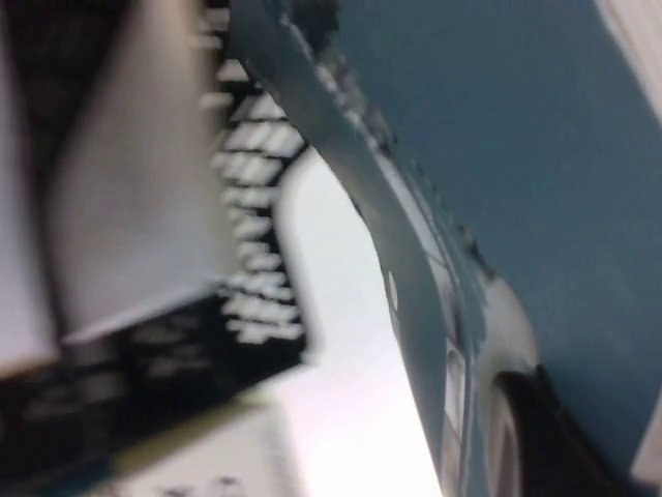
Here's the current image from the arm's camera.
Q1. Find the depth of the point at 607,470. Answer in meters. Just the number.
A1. 0.076

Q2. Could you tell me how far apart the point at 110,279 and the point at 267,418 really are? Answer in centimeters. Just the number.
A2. 17.3

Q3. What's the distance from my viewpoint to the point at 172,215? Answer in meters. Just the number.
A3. 0.212

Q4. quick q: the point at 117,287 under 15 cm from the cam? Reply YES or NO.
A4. NO.

